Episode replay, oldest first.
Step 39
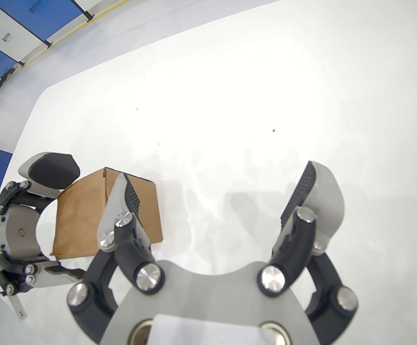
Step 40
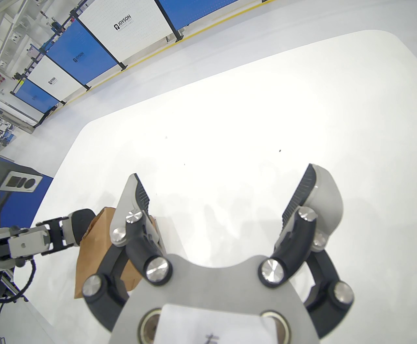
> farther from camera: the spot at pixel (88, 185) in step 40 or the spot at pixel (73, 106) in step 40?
spot at pixel (73, 106) in step 40
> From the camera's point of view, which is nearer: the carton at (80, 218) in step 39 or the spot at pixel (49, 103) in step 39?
carton at (80, 218) in step 39
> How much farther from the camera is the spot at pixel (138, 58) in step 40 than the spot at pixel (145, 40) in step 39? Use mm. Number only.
1380
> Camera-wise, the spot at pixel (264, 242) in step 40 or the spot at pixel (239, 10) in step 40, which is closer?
spot at pixel (264, 242) in step 40
